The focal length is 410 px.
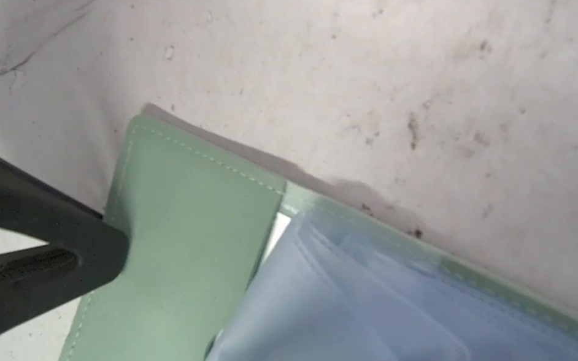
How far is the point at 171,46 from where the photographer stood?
126 millimetres

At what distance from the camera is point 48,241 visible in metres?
0.114

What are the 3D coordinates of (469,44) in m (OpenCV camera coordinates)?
(0.041, -0.029, 0.093)

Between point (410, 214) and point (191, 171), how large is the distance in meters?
0.065

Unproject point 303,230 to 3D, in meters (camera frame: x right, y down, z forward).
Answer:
(0.004, 0.012, 0.108)

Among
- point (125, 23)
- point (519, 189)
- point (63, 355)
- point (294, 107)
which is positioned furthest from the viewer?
point (63, 355)

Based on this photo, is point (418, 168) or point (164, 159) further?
point (164, 159)

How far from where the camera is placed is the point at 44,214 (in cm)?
11.1

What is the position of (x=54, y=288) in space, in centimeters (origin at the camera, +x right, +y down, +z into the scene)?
(-6.7, 2.9, 11.8)

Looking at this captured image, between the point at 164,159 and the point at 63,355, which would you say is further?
the point at 63,355

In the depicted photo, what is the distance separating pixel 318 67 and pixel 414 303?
5.9 cm

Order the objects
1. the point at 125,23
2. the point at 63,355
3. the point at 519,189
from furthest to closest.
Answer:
the point at 63,355 → the point at 125,23 → the point at 519,189

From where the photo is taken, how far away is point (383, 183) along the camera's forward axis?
0.338ft

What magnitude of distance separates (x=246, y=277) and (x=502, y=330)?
0.066 meters

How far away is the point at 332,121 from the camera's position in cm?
10.7

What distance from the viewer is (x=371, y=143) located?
0.339 ft

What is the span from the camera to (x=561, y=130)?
8.7 centimetres

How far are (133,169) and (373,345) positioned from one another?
0.292 feet

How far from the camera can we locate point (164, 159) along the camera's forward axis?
0.128m

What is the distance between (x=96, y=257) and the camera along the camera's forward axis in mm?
127

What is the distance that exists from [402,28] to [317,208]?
0.152 feet

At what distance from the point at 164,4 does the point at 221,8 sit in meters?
0.021

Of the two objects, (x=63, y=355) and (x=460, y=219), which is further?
(x=63, y=355)
